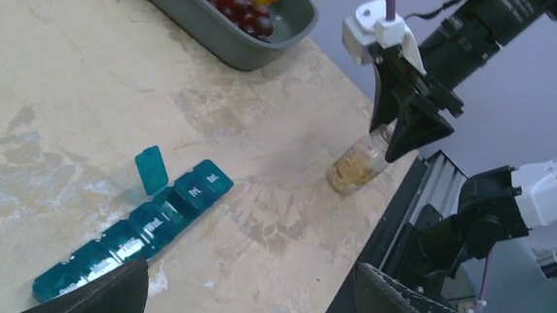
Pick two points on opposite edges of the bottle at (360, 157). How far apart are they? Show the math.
True size ≈ 5.1 cm
Endpoints: (351, 145), (375, 176)
Apparent size = √((375 - 351)² + (176 - 145)²) = 39 px
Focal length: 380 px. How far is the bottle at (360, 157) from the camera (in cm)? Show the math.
Depth = focal length × true size / apparent size = 380 × 5.1 / 39 = 49.7 cm
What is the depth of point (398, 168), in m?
0.642
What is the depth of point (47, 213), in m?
0.299
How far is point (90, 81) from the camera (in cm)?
38.6
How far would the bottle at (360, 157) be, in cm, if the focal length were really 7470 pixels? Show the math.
Depth = focal length × true size / apparent size = 7470 × 5.1 / 39 = 976.8 cm
